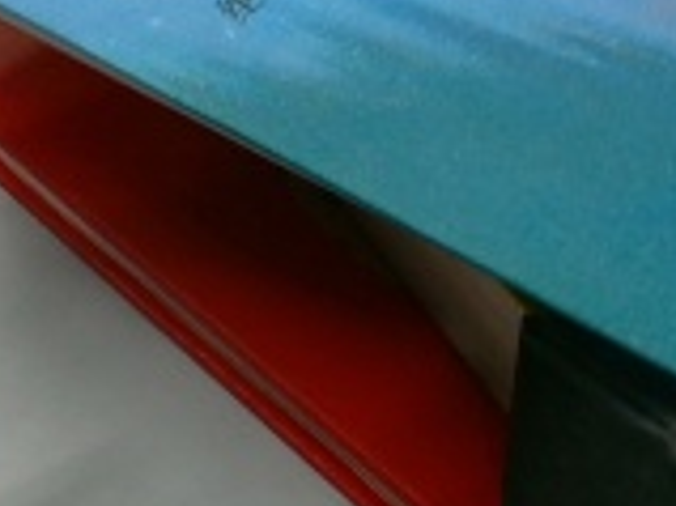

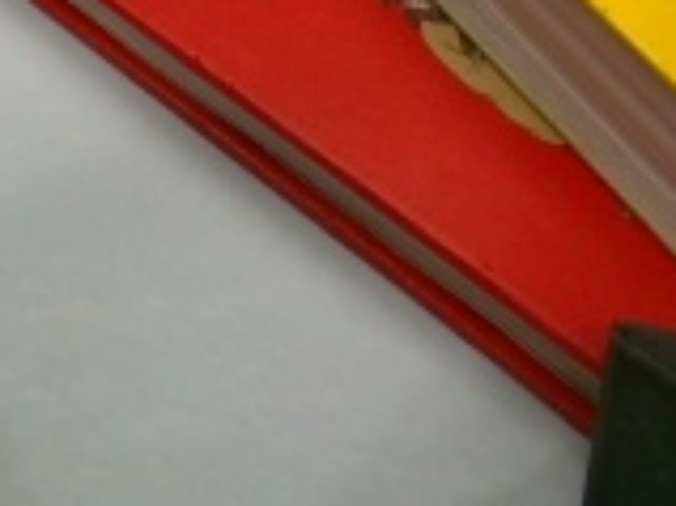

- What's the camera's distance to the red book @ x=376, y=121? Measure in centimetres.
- 11.9cm
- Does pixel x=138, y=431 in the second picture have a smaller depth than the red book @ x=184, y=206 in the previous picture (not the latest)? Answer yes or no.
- yes
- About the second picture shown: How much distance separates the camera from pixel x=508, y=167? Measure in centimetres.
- 11.8cm
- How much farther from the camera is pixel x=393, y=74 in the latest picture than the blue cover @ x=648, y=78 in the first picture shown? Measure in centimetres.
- 2.1cm
